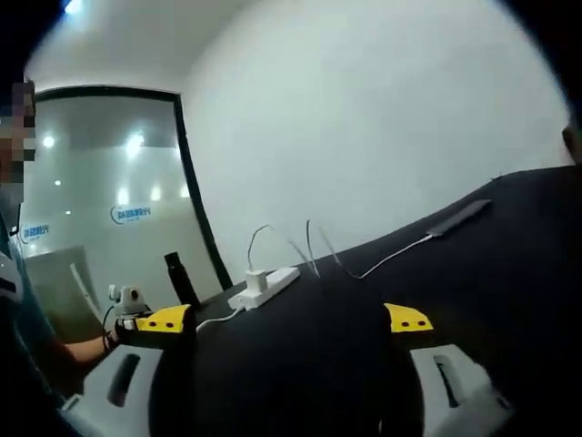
Prompt: What's the straight distance from the spot at pixel (198, 229) over to the spot at pixel (360, 322)? (in mm)
Response: 1113

Prompt: Taking depth into account, what's the distance between the spot at pixel (199, 164) and the spot at pixel (320, 363)? (in mm)
Response: 1226

Prompt: how far is the spot at pixel (130, 269) from the spot at pixel (237, 332) in real life
(in mm)
Response: 804

Prompt: So how far away from us is the spot at pixel (360, 322) in this picture? (in mm)
Response: 172

